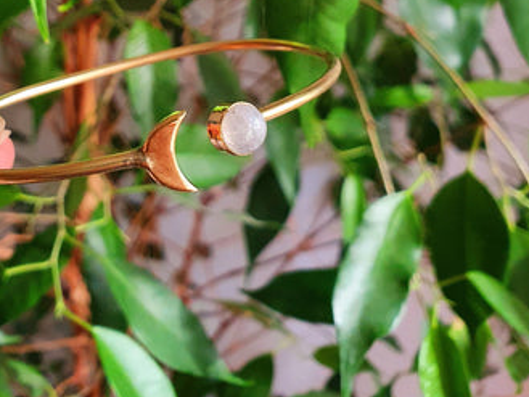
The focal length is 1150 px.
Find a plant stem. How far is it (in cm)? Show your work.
Pixel: (369, 126)
Endpoints: (344, 55), (391, 193)
Size in pixels = sqrt((391 - 344)^2 + (193 - 55)^2) = 146 px
Actual size: about 3.3 cm
Depth = focal length * actual size / size in pixels = 1150 * 3.3 / 146 = 26.0 cm
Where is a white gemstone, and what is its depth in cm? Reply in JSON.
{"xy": [243, 129], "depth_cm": 20.3}
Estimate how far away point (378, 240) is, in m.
0.239
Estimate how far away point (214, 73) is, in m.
0.295
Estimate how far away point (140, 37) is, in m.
0.272
